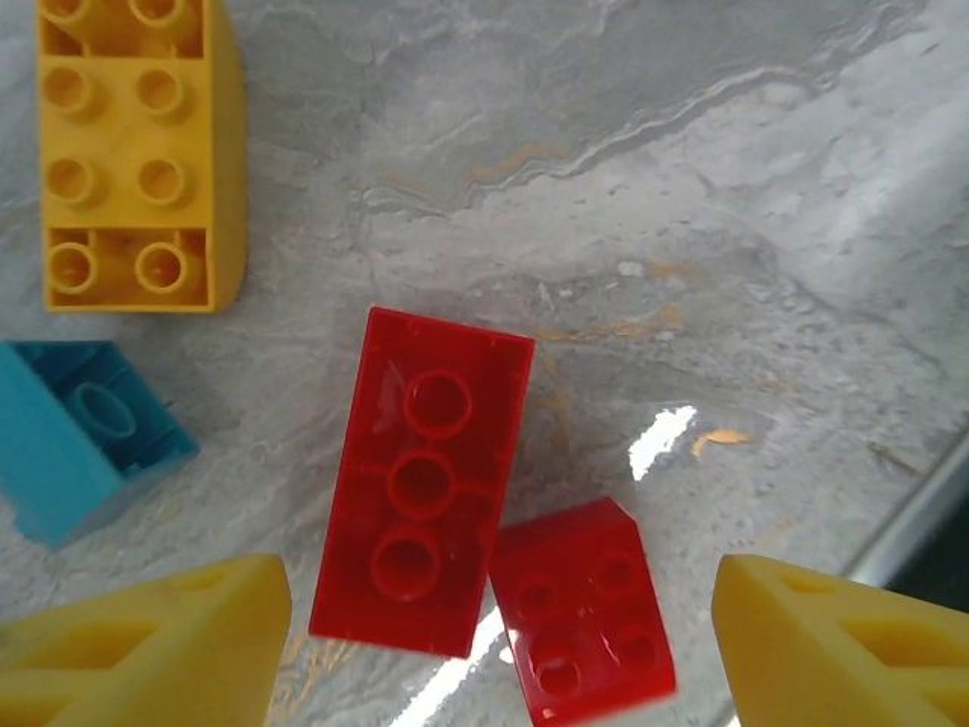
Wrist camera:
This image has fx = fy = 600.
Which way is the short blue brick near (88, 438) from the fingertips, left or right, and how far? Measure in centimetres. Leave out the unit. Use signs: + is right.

-7.0

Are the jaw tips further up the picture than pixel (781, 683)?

yes

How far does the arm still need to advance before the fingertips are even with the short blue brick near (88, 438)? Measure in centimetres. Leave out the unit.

1.6

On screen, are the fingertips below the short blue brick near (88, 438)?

yes

